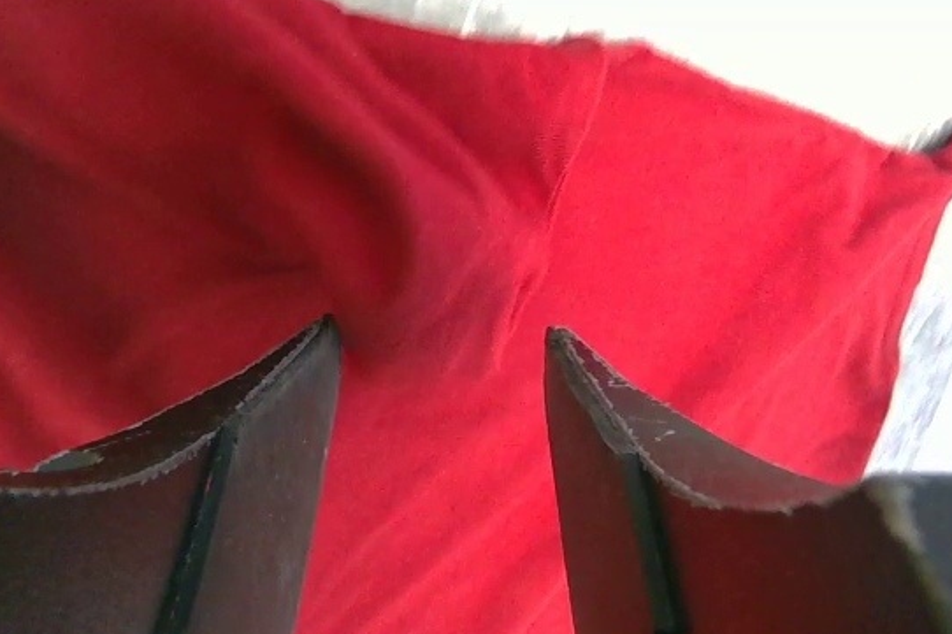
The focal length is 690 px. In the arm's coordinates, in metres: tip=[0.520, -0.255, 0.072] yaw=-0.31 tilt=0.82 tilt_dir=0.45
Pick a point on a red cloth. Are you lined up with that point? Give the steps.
Red cloth: pixel (176, 160)
Where the gripper would land if lowered vertically: (366, 291)
Error right in the image ≈ -0.038 m
Error up in the image ≈ 0.036 m
Image right, in the arm's axes = (cos(yaw), sin(yaw)) = (cos(-0.31), sin(-0.31)) = (0.952, -0.305)
Image up, in the arm's axes = (-sin(yaw), cos(yaw)) = (0.305, 0.952)
Move = error right · image right + error up · image up = -0.038 · (0.952, -0.305) + 0.036 · (0.305, 0.952) = (-0.025, 0.046) m
Target = tip + move = (0.520, -0.255) + (-0.025, 0.046) = (0.495, -0.209) m
Length of the move = √((-0.025)² + 0.046²) = 0.052 m
Lined up (within 0.02 m)? 0.052 ≥ 0.02, so no
